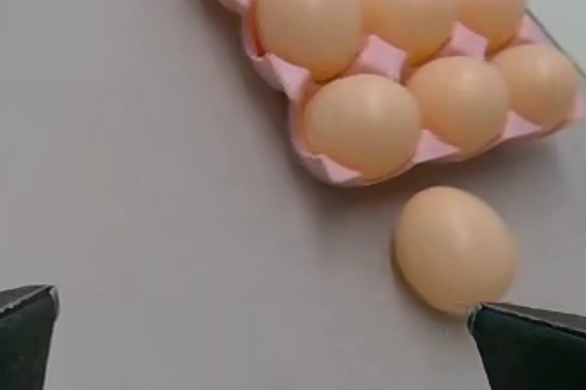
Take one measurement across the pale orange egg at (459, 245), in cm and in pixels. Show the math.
Actual size ≈ 3.8 cm
Edges: (414, 290), (493, 212)
Size in pixels = √((493 − 414)² + (290 − 212)²) = 111 px
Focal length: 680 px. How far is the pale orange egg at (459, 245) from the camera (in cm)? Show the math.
Depth = focal length × actual size / size in pixels = 680 × 3.8 / 111 = 23.3 cm
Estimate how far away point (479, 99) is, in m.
0.251
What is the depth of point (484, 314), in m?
0.100
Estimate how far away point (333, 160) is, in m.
0.241
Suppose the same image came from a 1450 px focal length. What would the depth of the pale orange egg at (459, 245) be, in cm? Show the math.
Depth = focal length × actual size / size in pixels = 1450 × 3.8 / 111 = 49.6 cm
